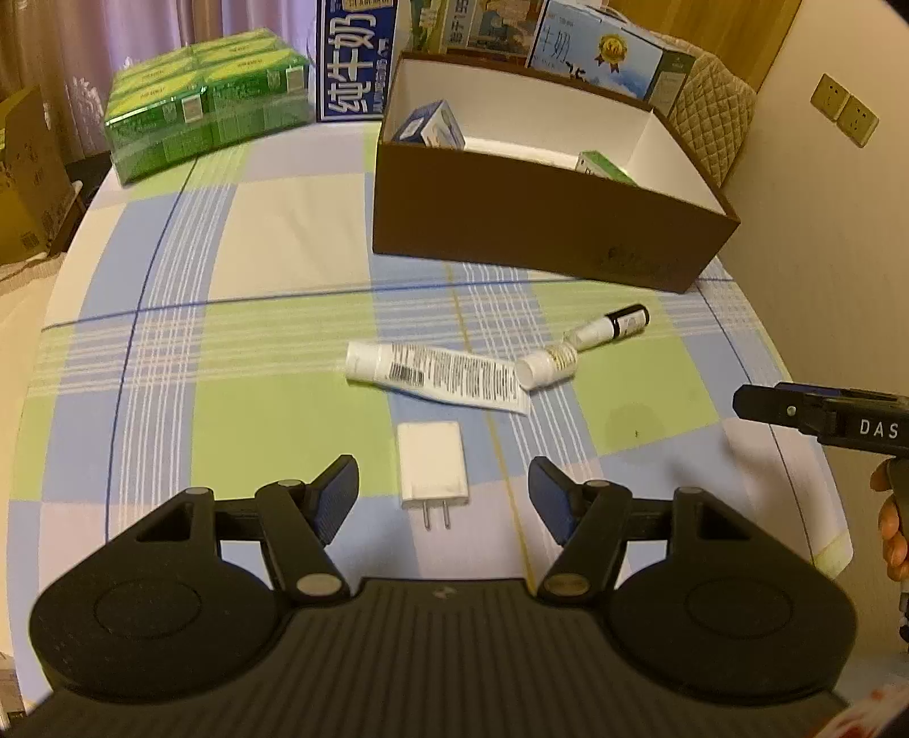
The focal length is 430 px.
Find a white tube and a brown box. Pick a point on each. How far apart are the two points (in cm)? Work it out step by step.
White tube: pixel (455, 377), depth ≈ 31.4 cm
Brown box: pixel (484, 203), depth ≈ 32.9 cm
Gap in the image plane ≈ 14.3 cm
Depth gap = 32.9 − 31.4 = 1.5 cm
Straight-line distance = √(gap in the image plane² + depth gap²) = √(14.3² + 1.5²) = 14.4 cm
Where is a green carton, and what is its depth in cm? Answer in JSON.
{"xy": [156, 126], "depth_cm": 35.2}
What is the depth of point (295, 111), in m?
0.46
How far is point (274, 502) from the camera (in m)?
0.09
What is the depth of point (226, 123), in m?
0.41
